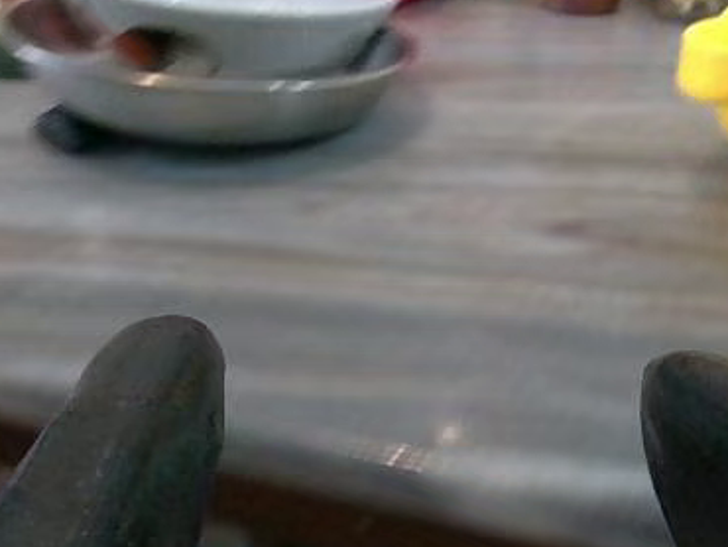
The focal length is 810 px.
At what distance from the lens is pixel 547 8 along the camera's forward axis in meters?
0.525

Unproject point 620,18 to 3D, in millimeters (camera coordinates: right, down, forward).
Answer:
(161, -159, 504)

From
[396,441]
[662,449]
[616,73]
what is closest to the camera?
[662,449]

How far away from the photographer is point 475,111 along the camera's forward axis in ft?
1.237

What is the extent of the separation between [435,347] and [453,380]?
0.015m

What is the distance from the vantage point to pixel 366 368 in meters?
0.216

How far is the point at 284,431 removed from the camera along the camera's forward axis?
7.71 inches

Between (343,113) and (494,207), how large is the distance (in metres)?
0.081

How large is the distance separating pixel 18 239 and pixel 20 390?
3.38 inches

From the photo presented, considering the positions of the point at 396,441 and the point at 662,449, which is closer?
the point at 662,449

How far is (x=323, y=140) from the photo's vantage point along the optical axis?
0.349m

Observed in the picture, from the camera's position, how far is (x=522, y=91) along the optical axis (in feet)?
1.306

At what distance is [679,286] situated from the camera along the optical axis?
0.802ft

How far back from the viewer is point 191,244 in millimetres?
276

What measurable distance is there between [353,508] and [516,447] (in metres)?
0.043

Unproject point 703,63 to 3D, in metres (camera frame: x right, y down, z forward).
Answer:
(0.110, -0.068, 0.260)

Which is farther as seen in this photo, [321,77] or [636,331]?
[321,77]

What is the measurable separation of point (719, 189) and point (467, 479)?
0.178 meters

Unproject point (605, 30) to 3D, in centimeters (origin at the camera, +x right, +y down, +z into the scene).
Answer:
(14.5, -14.5, 48.3)

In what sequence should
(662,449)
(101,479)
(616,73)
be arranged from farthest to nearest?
1. (616,73)
2. (662,449)
3. (101,479)

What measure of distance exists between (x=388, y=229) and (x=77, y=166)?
0.139m

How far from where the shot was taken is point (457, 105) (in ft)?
1.263

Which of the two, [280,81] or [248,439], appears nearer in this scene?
[248,439]
